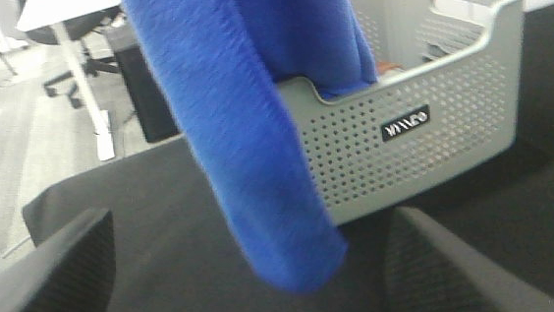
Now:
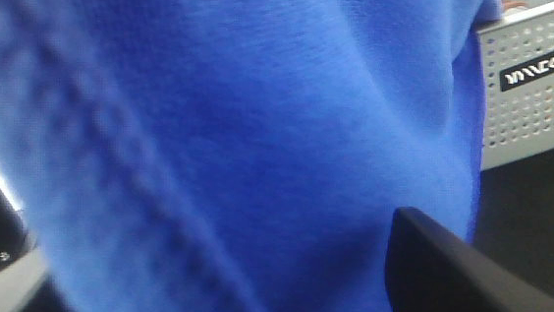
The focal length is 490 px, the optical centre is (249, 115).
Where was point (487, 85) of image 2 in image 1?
[370, 138]
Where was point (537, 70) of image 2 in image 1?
[409, 123]
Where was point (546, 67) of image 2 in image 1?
[416, 120]
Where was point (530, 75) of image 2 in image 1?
[405, 127]
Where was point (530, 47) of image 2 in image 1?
[403, 105]
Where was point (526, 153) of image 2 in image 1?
[410, 191]
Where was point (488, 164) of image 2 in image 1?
[381, 204]
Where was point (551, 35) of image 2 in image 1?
[417, 95]
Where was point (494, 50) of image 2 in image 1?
[374, 109]
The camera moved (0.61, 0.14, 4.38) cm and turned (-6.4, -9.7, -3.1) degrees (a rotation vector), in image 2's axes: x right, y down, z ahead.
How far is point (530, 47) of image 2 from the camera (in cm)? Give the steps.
In image 1: (403, 105)
Lens distortion: small
With the camera's turn undone = (403, 105) rotated by (6.4, 9.7, 3.1) degrees = (504, 58)
Parallax in x = 504 - 530 = -26 px
Pixels from centre = 504 - 249 = 255 px
Depth = (focal length · move right - pixels from centre · move ahead) / parallax = (490 · 0.61 - 255 · 4.38) / (-26) = (298.9 - 1116.9) / (-26) = -818 / (-26) = 31.5 cm
